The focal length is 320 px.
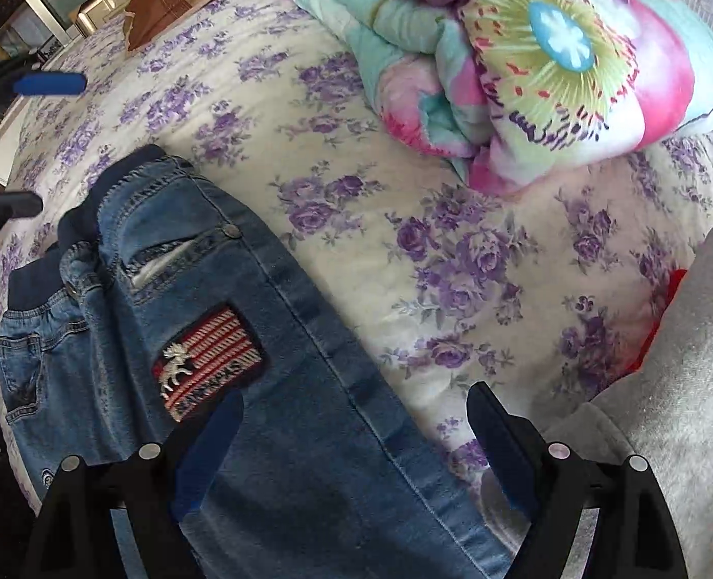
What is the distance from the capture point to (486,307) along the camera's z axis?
0.149 metres

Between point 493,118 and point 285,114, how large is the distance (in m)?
0.142

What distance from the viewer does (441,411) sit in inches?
5.64

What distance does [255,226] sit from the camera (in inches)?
5.96

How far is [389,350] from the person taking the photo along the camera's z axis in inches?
5.82

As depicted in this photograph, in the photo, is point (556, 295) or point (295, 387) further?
point (556, 295)

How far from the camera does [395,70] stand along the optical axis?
5.65 inches

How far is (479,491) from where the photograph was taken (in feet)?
0.424

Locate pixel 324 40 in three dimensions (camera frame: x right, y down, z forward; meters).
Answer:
(-0.027, -0.211, 0.203)

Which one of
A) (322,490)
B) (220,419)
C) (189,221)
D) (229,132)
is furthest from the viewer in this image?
(229,132)

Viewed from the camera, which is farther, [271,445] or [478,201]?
[478,201]

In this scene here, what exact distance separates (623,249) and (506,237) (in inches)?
3.72

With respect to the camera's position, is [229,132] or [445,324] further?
[229,132]

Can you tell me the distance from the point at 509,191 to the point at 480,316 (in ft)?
0.222

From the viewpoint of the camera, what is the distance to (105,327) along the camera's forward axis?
0.459 ft

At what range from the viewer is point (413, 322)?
0.147 m

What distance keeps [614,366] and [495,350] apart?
0.080 m

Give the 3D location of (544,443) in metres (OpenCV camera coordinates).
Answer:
(0.054, 0.044, 0.071)

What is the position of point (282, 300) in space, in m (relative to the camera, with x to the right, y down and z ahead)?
(-0.032, 0.005, 0.136)

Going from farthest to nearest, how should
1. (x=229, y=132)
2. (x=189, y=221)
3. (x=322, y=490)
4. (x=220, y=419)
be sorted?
(x=229, y=132), (x=189, y=221), (x=322, y=490), (x=220, y=419)

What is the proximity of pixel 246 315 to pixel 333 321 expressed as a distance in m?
0.039

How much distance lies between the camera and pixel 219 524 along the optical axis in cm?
10.8

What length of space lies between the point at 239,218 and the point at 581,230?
19.3 centimetres
